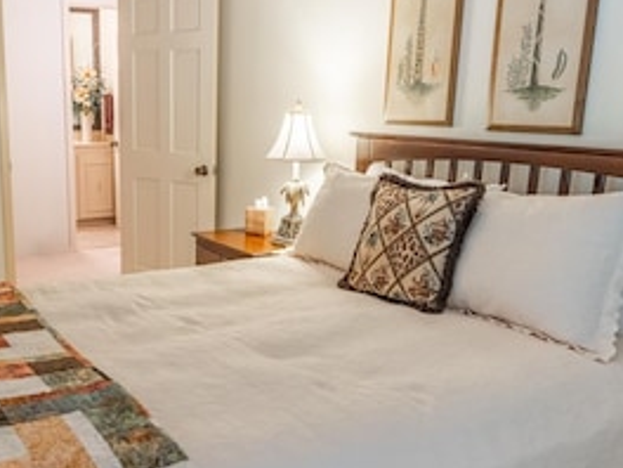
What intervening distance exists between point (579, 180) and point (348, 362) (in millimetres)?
1192

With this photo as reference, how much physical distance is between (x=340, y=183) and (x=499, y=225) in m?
0.75

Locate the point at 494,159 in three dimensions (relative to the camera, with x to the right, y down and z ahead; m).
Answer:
(0.65, -0.27, 2.73)

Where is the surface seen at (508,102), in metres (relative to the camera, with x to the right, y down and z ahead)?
(0.70, -0.48, 2.75)

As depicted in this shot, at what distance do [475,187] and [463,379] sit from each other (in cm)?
85

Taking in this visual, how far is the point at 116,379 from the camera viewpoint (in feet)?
5.00

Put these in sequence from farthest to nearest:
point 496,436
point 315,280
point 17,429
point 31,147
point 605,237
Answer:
point 31,147 > point 315,280 > point 605,237 > point 496,436 > point 17,429

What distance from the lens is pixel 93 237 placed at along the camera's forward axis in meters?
6.56

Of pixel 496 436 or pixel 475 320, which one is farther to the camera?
pixel 475 320

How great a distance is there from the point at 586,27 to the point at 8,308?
2079 mm

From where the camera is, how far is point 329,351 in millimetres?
1875

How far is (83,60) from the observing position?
690 centimetres

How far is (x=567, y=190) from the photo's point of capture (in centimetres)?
249

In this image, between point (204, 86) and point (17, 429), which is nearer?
point (17, 429)

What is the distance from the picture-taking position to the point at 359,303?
7.56 ft

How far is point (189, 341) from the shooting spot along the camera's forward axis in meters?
1.83

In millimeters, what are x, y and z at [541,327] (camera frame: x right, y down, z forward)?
(617, 264, 2048)

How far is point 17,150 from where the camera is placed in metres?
5.65

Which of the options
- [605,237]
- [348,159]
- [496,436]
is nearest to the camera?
[496,436]

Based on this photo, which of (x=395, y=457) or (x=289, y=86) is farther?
(x=289, y=86)

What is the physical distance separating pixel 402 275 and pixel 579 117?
83cm

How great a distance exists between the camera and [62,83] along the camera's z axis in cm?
576

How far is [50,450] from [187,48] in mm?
3284
